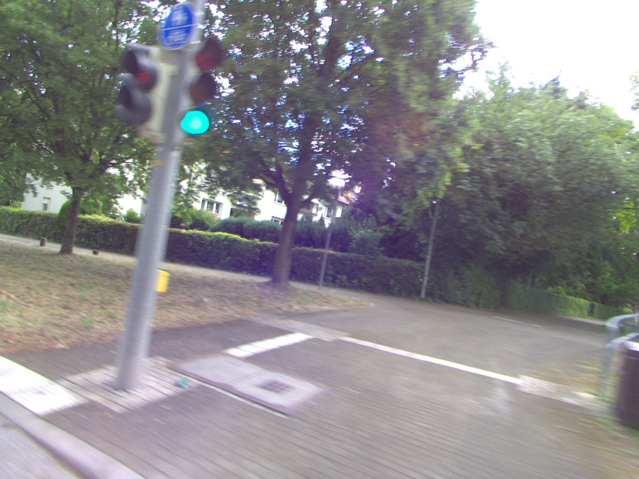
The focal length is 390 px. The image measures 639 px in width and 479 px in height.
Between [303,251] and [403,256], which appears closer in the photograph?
[303,251]

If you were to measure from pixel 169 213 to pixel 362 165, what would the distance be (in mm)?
5840

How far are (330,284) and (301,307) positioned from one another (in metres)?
7.10

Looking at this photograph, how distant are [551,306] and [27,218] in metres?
33.1

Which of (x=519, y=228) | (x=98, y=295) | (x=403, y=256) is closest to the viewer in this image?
(x=98, y=295)

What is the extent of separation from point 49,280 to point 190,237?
1076 cm

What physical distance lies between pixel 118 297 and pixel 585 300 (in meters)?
38.1

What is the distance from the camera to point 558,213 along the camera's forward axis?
1669cm

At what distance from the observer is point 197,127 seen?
3.44m

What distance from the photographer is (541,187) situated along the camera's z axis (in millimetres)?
15629

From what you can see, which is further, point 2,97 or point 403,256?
point 403,256

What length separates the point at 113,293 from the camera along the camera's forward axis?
7239 millimetres

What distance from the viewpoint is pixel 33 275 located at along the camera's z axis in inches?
297

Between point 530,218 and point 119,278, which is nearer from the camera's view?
point 119,278

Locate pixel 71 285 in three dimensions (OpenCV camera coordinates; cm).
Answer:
(-473, 85, 726)

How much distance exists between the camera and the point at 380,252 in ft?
55.5

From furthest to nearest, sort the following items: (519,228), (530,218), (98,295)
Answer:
(530,218), (519,228), (98,295)

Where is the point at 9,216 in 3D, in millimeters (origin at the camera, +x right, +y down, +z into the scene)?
(-18762, -1331, 22958)

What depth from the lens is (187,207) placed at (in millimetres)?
12377

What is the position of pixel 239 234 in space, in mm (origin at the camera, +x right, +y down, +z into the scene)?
(-3929, -212, 19141)

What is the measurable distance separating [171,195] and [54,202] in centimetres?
2862

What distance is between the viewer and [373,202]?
29.4 ft

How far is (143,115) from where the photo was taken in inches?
127
